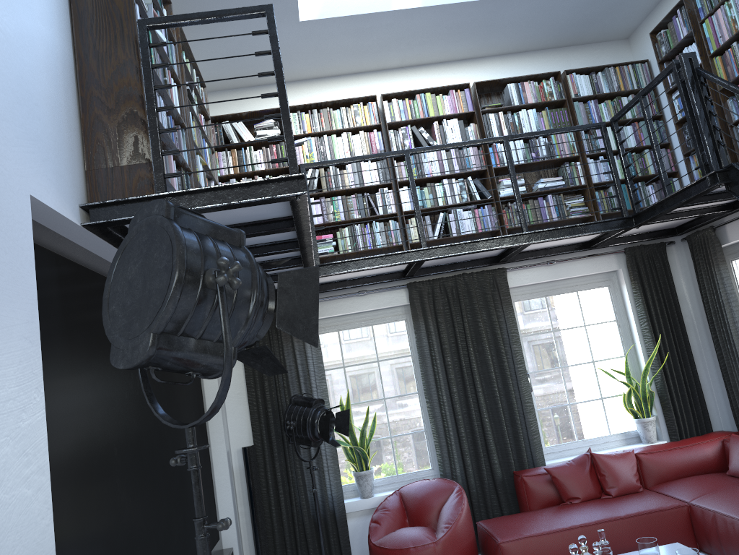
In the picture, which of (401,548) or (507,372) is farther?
(507,372)

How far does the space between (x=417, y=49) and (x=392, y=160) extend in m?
1.11

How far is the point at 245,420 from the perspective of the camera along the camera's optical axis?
18.3 ft

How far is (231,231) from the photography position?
1.54 metres

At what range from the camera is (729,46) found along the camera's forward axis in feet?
15.8

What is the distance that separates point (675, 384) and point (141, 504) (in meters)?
4.66

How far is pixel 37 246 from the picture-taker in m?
2.48

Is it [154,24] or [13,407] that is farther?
[154,24]

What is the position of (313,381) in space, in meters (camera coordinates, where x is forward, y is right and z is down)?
(5.63, -0.49, 1.14)

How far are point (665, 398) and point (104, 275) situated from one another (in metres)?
4.90

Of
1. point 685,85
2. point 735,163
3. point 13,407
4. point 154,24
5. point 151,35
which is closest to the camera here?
point 13,407

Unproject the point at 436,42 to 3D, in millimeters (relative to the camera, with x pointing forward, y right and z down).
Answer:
(5973, 630, -1955)

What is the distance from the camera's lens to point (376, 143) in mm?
5904

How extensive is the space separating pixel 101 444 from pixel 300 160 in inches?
137

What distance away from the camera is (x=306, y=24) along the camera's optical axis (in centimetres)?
531

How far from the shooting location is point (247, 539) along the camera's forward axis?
5.40 m

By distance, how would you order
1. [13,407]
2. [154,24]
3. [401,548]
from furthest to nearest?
1. [401,548]
2. [154,24]
3. [13,407]

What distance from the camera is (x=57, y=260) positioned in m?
2.66

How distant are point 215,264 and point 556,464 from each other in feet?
16.5

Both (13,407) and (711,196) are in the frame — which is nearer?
(13,407)

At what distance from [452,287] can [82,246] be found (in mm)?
3575

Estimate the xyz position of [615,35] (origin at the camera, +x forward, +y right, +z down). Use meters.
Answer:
(6.45, 2.48, -2.18)

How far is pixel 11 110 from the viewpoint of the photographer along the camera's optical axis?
7.08 feet
